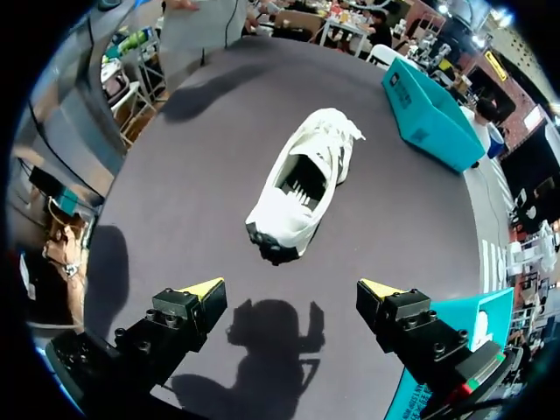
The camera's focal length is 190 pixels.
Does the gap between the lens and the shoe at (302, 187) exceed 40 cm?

no

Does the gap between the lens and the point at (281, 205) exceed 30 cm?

no

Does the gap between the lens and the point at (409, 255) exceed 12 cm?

yes

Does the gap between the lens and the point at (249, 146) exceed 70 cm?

no

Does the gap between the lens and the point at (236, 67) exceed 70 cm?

no

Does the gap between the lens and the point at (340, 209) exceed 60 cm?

no

